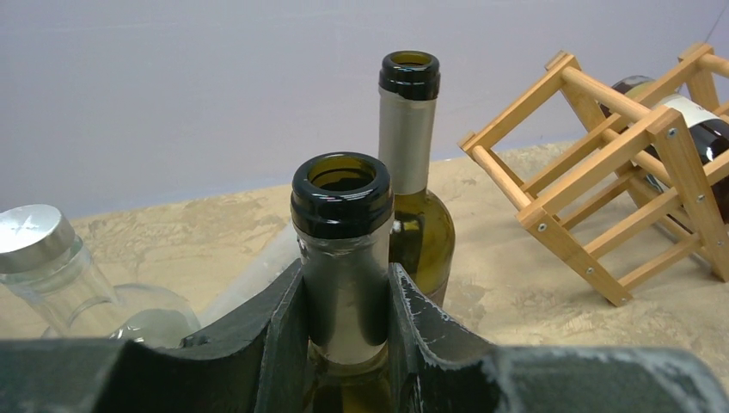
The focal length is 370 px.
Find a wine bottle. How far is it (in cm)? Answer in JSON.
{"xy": [352, 370], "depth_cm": 13.3}
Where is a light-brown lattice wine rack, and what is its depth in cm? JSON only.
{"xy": [611, 152], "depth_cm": 26.2}
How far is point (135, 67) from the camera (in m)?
0.45
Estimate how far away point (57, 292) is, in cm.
17.5
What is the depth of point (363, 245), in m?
0.10
